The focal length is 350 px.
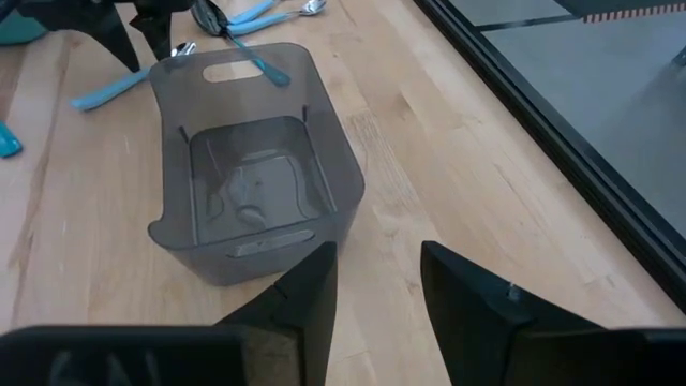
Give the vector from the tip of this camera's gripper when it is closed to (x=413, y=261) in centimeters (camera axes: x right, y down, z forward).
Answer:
(4.6, 3.7, 18.3)

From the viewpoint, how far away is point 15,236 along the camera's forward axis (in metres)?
0.28

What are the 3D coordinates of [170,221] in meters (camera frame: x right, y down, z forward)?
(-0.122, 0.018, 0.242)

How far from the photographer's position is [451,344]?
0.08 meters

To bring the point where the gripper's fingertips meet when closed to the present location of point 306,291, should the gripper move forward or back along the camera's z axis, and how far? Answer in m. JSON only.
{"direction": "back", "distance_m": 0.038}

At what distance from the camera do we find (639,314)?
10.79 inches

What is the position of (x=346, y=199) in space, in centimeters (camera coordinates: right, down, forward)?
(0.1, 0.4, 27.3)

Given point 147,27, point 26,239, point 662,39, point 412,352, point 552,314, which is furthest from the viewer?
point 662,39

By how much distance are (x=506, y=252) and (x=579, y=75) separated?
7.064 feet

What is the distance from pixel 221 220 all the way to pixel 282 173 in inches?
2.84

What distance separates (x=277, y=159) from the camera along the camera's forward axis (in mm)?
344

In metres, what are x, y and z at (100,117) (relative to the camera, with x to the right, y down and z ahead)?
(-0.260, -0.082, 0.365)

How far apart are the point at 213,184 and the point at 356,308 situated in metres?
0.17

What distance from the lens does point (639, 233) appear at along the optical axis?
11.74 inches

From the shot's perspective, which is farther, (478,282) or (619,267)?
(619,267)

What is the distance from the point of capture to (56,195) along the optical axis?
0.31 meters

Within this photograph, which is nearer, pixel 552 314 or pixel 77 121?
pixel 552 314

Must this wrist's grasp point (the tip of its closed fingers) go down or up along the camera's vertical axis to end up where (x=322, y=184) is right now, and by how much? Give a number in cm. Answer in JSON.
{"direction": "up", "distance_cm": 2.8}

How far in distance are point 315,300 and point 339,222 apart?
160 millimetres

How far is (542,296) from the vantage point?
27.9cm

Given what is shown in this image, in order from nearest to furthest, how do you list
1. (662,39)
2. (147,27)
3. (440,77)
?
(147,27) < (440,77) < (662,39)

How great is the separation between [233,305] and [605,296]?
29.8 centimetres

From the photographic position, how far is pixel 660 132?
1720mm

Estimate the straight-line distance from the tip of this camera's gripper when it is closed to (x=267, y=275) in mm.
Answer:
184

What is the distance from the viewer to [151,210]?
11.99 inches

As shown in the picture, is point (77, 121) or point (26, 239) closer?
point (26, 239)

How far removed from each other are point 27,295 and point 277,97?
263mm
